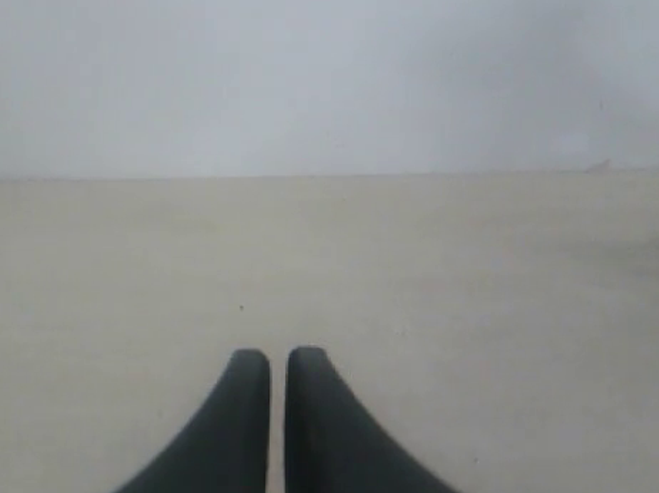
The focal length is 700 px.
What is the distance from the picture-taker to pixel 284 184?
70.3cm

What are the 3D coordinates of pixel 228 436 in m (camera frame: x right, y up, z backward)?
(-0.012, -0.023, -0.085)

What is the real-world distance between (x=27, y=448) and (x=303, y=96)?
41.5 centimetres

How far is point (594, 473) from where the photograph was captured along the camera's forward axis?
14.98 inches

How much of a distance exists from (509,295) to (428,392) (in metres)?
0.138

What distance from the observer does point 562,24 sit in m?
0.669

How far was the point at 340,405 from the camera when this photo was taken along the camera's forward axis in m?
0.094

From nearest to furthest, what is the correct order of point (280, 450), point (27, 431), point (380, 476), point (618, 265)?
point (380, 476), point (280, 450), point (27, 431), point (618, 265)

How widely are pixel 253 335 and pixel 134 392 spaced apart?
0.091m

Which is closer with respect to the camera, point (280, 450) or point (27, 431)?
point (280, 450)

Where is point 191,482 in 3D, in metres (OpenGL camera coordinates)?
(-0.014, -0.025, -0.074)

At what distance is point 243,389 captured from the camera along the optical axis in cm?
9.8

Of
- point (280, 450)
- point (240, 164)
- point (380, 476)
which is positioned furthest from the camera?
point (240, 164)

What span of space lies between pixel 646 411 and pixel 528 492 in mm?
107

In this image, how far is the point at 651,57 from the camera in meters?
0.695

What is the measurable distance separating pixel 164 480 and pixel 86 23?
615 millimetres

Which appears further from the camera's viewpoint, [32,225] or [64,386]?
[32,225]

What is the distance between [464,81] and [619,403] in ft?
1.177

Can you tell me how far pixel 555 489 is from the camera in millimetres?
369

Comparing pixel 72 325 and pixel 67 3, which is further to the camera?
pixel 67 3

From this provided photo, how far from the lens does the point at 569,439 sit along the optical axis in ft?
1.320

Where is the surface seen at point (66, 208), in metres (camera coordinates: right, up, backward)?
(-0.243, 0.035, -0.634)

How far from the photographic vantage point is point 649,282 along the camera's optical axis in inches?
22.07
